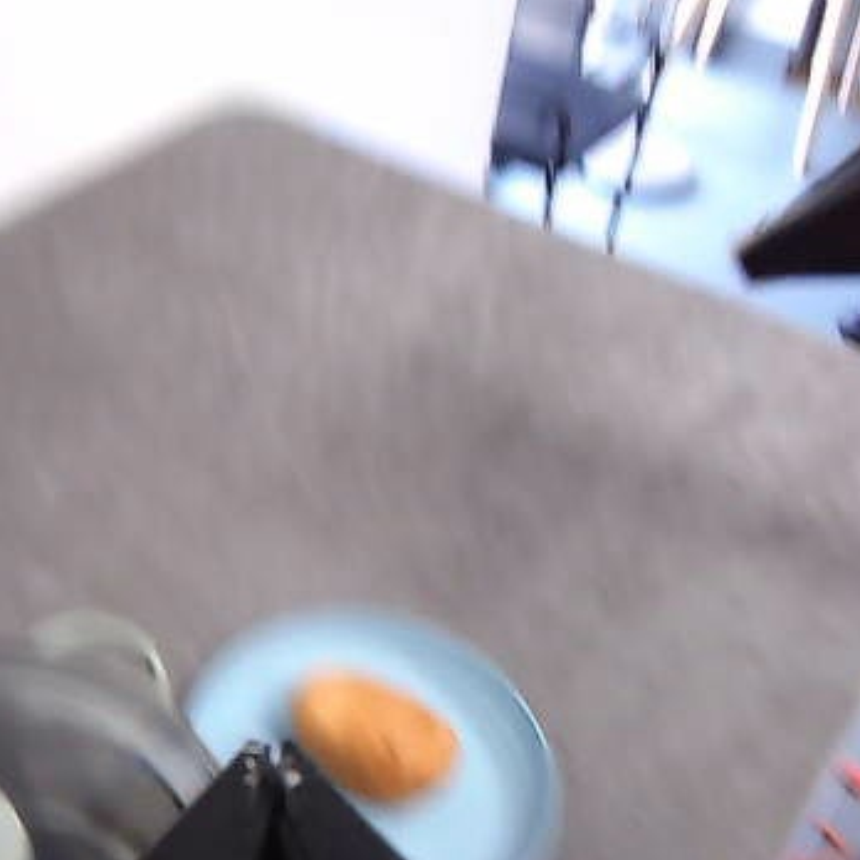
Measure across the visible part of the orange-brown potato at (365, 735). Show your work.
Physical size ≈ 8.9 cm
Edges: (292, 699), (444, 775)
Size in the image = √((444 − 292)² + (775 − 699)²) = 170 px
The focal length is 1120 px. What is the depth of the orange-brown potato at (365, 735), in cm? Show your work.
Distance = focal length × physical size / size in the image = 1120 × 8.9 / 170 = 58.6 cm
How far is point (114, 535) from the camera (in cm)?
74.8
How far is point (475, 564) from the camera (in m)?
0.743
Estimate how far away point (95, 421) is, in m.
0.827
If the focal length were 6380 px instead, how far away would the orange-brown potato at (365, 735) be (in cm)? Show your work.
Distance = focal length × physical size / size in the image = 6380 × 8.9 / 170 = 334.0 cm
